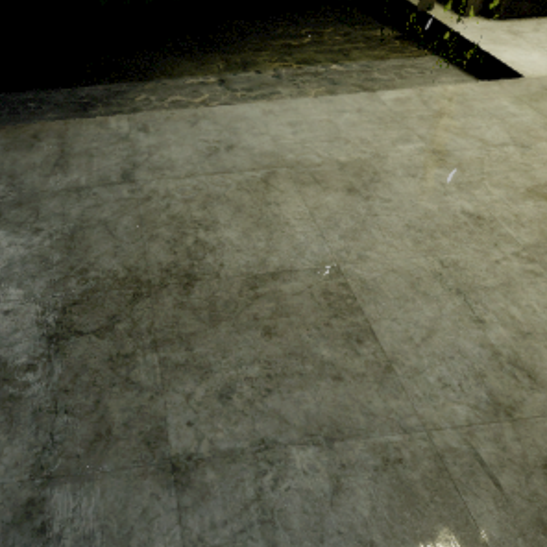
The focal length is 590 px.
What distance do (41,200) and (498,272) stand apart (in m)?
3.26

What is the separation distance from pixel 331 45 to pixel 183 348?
6999 mm

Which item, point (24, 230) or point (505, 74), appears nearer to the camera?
point (24, 230)

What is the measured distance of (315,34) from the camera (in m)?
9.52

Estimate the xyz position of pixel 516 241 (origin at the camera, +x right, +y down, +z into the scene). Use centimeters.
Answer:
(158, -24, 437)

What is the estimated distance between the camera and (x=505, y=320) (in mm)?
3781

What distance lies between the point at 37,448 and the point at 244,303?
1470mm

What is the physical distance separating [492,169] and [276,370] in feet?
9.16

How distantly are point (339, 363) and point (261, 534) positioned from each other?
1063 mm

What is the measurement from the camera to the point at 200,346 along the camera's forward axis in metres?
3.41

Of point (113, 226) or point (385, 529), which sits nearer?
point (385, 529)

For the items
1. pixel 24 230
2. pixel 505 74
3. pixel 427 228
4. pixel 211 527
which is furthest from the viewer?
pixel 505 74

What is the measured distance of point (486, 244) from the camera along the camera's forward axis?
4317mm

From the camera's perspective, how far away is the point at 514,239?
4383 mm

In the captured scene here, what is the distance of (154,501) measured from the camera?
2708 mm

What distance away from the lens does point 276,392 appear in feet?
10.6

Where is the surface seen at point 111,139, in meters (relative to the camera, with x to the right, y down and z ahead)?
(-1.48, -1.23, 5.14)

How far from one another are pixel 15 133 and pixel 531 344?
14.5 ft

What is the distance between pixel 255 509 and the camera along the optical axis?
9.01 feet

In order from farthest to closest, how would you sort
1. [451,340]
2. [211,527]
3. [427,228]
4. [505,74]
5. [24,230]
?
[505,74] > [427,228] > [24,230] > [451,340] > [211,527]

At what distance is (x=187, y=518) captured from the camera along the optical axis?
267cm

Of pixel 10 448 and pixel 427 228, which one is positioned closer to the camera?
pixel 10 448

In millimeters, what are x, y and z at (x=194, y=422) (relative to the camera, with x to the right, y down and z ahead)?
(-417, 742, 3038)
